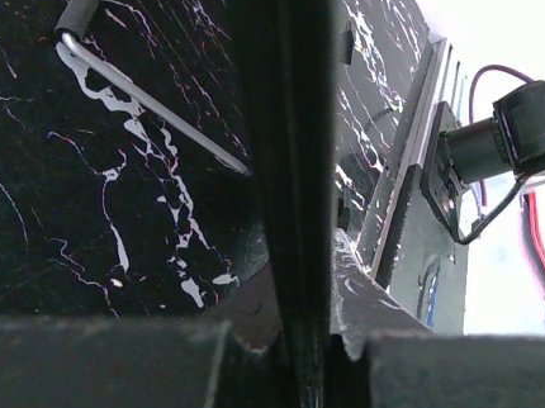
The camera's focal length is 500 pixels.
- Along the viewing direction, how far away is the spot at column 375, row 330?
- 0.079 metres
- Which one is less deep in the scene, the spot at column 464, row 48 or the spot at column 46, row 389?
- the spot at column 46, row 389
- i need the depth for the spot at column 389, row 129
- 0.460 metres
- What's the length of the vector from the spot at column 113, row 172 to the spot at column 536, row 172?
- 0.417 metres
